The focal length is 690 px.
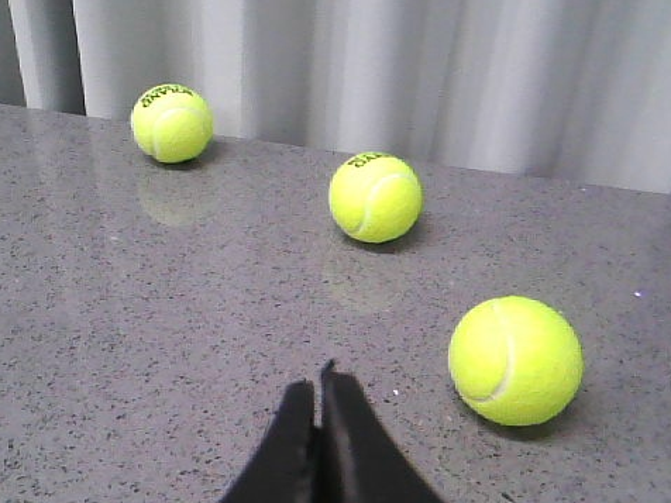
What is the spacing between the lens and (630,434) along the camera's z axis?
1.252 feet

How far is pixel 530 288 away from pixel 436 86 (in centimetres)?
23.4

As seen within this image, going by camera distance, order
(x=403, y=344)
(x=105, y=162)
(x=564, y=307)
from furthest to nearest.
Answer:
(x=105, y=162) → (x=564, y=307) → (x=403, y=344)

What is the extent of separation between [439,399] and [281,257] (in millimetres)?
162

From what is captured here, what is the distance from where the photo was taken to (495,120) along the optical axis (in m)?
0.63

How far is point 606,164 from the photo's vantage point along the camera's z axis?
65.0 cm

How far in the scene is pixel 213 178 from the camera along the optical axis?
1.929 ft

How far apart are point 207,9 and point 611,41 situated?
34.9cm

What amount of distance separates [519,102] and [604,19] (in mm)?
92

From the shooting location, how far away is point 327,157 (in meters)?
0.64

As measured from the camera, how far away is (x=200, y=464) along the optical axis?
340mm

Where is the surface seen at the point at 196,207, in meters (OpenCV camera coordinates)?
(-0.110, -0.035, 0.546)

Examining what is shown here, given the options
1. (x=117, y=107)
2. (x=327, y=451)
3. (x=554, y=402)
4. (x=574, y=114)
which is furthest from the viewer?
(x=117, y=107)

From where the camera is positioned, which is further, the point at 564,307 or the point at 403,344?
the point at 564,307

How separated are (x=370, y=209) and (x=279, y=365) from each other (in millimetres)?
135

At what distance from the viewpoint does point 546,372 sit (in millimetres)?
348

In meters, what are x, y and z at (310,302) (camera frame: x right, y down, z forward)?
(-0.016, 0.033, 0.454)

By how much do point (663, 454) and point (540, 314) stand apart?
9.8 centimetres

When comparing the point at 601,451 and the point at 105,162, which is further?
the point at 105,162

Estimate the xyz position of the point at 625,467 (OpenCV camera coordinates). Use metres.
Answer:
(0.147, 0.109, 0.363)

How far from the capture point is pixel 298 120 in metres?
0.67

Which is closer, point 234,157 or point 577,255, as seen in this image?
point 577,255

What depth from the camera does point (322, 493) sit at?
93 millimetres
